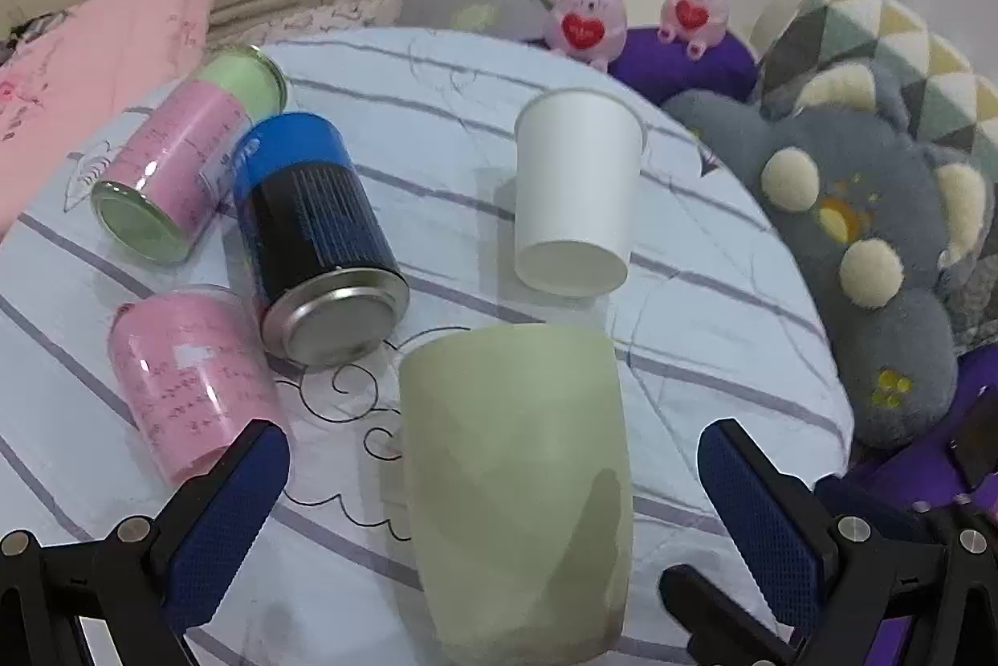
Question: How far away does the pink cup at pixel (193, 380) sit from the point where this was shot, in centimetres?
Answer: Estimated at 15cm.

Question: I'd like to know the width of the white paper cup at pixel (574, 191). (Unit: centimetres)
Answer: The white paper cup at pixel (574, 191): about 6cm.

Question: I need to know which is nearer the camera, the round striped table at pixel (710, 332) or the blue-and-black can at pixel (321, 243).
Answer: the blue-and-black can

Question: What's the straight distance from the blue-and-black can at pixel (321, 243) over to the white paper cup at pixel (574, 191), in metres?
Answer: 0.11m or so.

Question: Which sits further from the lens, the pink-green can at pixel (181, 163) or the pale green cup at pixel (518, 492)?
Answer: My answer is the pink-green can.

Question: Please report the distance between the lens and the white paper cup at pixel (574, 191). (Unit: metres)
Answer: It's about 0.21m away.

